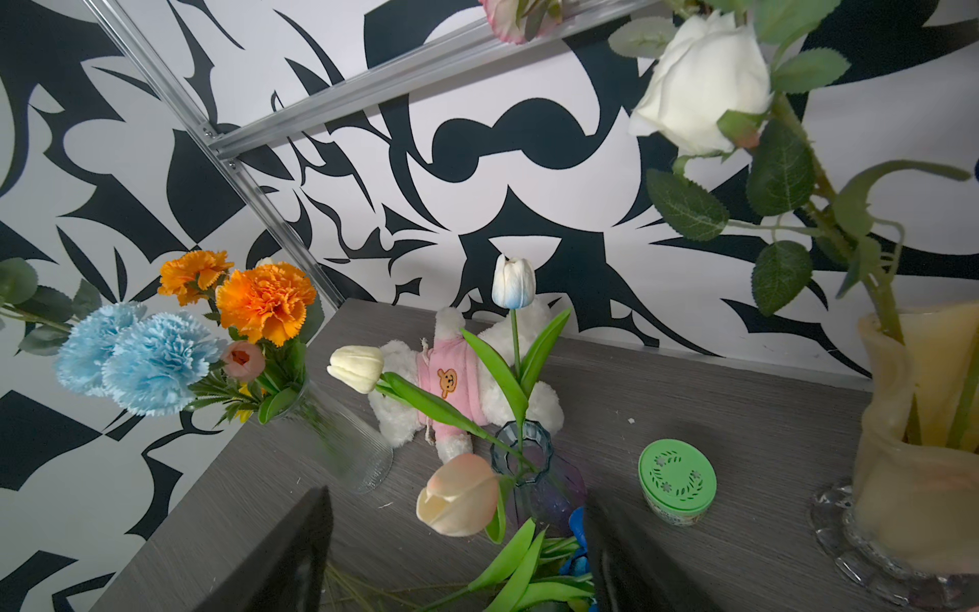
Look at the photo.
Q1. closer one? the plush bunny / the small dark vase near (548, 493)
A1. small dark vase

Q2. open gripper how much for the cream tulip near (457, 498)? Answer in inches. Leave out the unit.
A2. 1.4

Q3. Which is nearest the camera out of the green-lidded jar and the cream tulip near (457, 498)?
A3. cream tulip

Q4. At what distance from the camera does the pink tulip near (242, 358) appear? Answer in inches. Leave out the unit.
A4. 12.1

